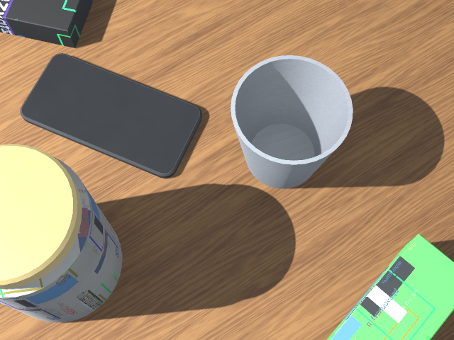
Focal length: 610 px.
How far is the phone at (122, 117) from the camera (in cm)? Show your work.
Physical span: about 14.4 cm
Opposite edges: (36, 82), (188, 145)
Span in the image = sqrt((188 - 36)^2 + (145 - 82)^2) = 165 px
Distance from the camera = focal length * physical span / span in the image = 610 * 14.4 / 165 = 53.2 cm
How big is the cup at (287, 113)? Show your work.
Physical span: about 8.8 cm
Opposite edges: (244, 157), (331, 70)
Span in the image = sqrt((331 - 244)^2 + (157 - 70)^2) = 123 px
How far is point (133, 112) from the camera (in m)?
0.508
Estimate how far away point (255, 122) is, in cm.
49.1
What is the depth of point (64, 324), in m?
0.455
